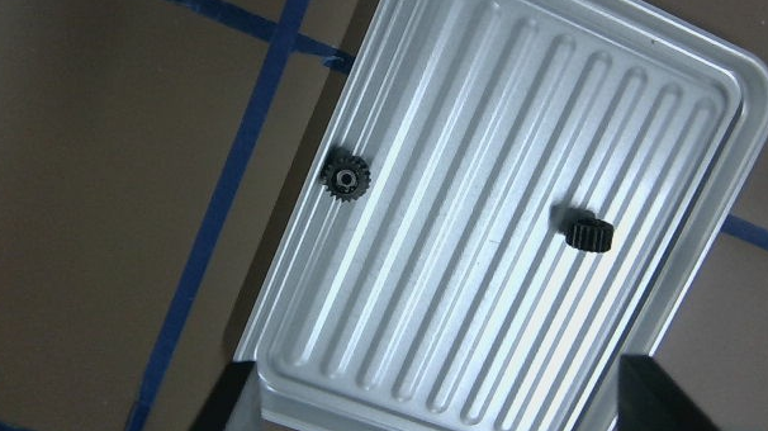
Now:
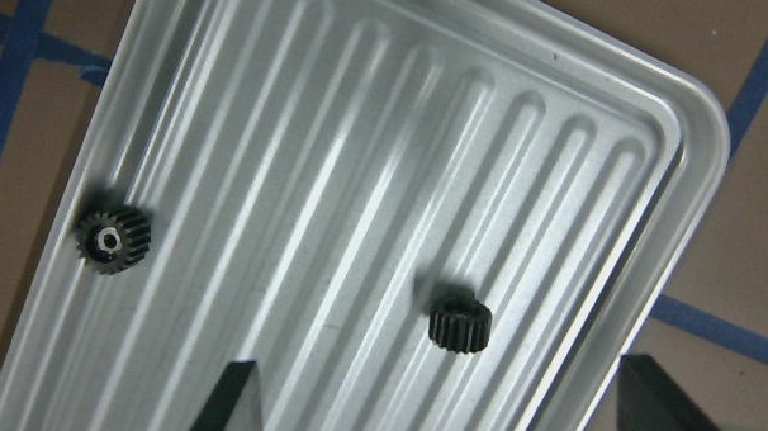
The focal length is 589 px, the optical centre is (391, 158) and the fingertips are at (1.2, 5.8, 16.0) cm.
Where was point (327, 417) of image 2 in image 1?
[488, 309]
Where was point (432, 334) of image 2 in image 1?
[571, 240]
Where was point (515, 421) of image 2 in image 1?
[624, 309]
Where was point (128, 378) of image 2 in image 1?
[346, 282]
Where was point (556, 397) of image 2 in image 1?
[654, 291]
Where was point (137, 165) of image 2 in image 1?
[362, 126]
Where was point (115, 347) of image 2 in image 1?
[339, 259]
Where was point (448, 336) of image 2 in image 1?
[585, 240]
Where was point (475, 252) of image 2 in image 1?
[597, 184]
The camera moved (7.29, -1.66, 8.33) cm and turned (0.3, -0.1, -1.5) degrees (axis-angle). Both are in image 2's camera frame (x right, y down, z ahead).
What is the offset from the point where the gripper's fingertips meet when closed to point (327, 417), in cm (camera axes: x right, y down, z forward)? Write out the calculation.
Same point in image 1: (488, 309)
Lens distortion: small
Corrected for the turn = (488, 309) rotated by (-0.3, 0.1, 1.5) degrees = (485, 315)
Disparity in x = 485 - 327 = 158 px
Pixels from centre = 485 - 391 = 94 px
Depth = (focal length * move right - pixels from centre * move ahead) / disparity = (589 * 7.29 - 94 * 8.33) / 158 = (4293.81 - 783.02) / 158 = 3510.79 / 158 = 22.2 cm
Right of the camera = (x - centre x) * depth / focal length = (327 - 391) * 22.2 / 589 = -2.4 cm
Down from the camera = (y - centre y) * depth / focal length = (417 - 158) * 22.2 / 589 = 9.8 cm
Offset = (right, down, depth) - fingertips = (-2.4, 9.8, 22.2) - (1.2, 5.8, 16.0) = (-3.6, 4.0, 6.2) cm
Is that point where the fingertips would close? no
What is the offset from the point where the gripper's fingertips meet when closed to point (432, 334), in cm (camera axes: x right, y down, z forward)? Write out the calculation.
Same point in image 1: (571, 240)
Lens distortion: small
Corrected for the turn = (571, 240) rotated by (-0.3, 0.1, 1.5) degrees = (570, 248)
Disparity in x = 570 - 432 = 138 px
Pixels from centre = 570 - 391 = 179 px
Depth = (focal length * move right - pixels from centre * move ahead) / disparity = (589 * 7.29 - 179 * 8.33) / 138 = (4293.81 - 1491.07) / 138 = 2802.74 / 138 = 20.3 cm
Right of the camera = (x - centre x) * depth / focal length = (432 - 391) * 20.3 / 589 = 1.4 cm
Down from the camera = (y - centre y) * depth / focal length = (334 - 158) * 20.3 / 589 = 6.1 cm
Offset = (right, down, depth) - fingertips = (1.4, 6.1, 20.3) - (1.2, 5.8, 16.0) = (0.2, 0.3, 4.3) cm
Is that point where the fingertips would close? no
